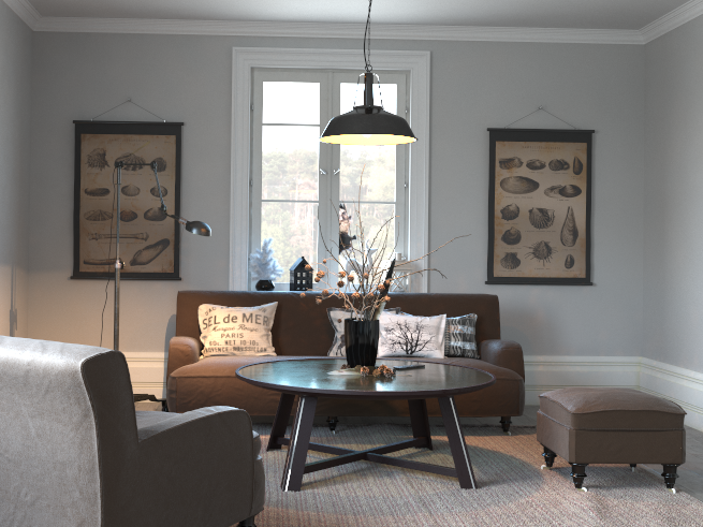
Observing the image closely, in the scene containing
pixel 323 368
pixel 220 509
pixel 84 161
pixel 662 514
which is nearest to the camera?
pixel 220 509

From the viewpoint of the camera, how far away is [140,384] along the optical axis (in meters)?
6.75

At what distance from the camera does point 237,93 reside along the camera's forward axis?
268 inches

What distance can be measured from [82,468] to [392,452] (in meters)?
2.59

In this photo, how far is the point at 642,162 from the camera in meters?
7.14

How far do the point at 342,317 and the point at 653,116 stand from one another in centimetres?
277

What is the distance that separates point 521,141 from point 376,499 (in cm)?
355

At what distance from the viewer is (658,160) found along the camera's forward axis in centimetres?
689

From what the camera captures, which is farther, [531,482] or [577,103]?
[577,103]

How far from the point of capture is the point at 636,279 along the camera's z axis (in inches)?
281

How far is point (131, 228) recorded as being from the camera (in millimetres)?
6716

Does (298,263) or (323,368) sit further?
(298,263)

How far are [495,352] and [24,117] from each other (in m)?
3.56

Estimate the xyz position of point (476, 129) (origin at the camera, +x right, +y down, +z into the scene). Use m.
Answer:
(0.91, -0.98, 7.01)

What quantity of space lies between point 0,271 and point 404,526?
3362 mm

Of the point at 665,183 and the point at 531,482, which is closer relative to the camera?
the point at 531,482

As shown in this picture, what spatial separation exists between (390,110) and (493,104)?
0.75 meters

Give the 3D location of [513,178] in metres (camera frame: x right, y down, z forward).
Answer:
(1.17, -0.62, 6.99)

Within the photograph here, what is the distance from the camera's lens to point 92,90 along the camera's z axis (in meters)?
6.71

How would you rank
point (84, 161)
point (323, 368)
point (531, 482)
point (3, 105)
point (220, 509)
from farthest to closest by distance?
point (84, 161) → point (3, 105) → point (323, 368) → point (531, 482) → point (220, 509)

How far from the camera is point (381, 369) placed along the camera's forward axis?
15.4 feet

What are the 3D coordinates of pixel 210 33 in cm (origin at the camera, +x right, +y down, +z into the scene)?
(-102, -166, 679)

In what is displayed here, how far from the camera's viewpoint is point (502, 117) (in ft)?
23.0
